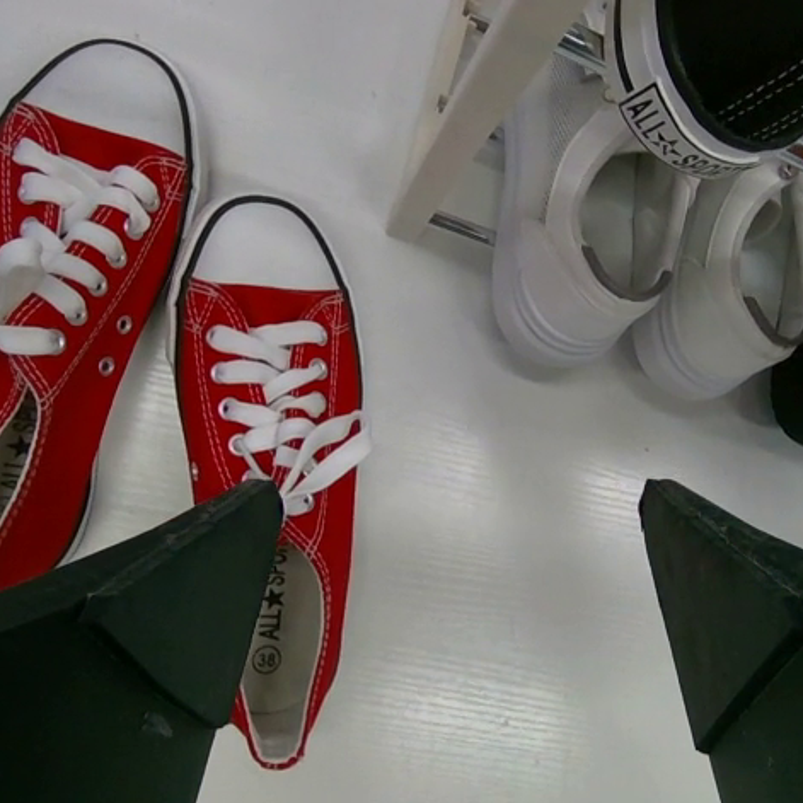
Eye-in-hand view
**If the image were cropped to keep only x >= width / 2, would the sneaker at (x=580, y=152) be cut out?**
no

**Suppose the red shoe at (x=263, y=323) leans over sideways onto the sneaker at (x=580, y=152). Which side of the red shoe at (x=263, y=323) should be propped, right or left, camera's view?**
right

